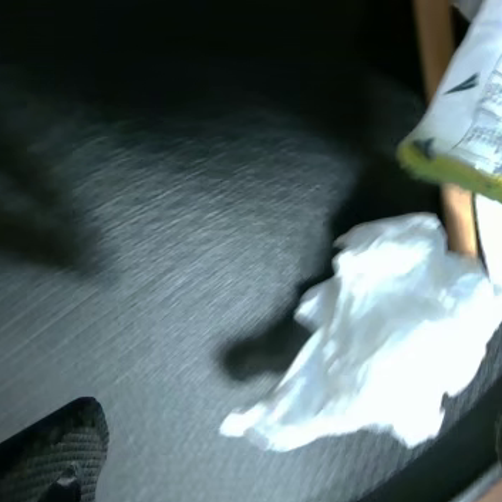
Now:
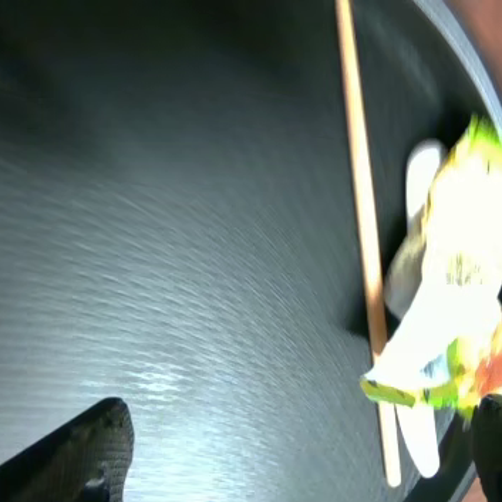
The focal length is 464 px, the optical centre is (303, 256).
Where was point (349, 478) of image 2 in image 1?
hidden
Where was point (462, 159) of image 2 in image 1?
out of view
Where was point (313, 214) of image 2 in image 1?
out of view
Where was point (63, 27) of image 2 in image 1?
out of view
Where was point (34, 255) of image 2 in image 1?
out of view
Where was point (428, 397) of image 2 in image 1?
out of view
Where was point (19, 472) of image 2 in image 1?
on the gripper
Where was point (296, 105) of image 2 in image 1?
out of view
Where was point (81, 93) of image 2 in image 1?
out of view
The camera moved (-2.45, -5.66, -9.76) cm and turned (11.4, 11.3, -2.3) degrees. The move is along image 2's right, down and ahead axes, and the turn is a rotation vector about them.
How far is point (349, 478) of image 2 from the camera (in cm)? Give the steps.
In image 1: hidden, so can't triangulate
Depth ≈ 24.3 cm
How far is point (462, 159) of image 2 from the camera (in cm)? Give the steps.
In image 1: out of view, so can't triangulate
Depth ≈ 19.4 cm
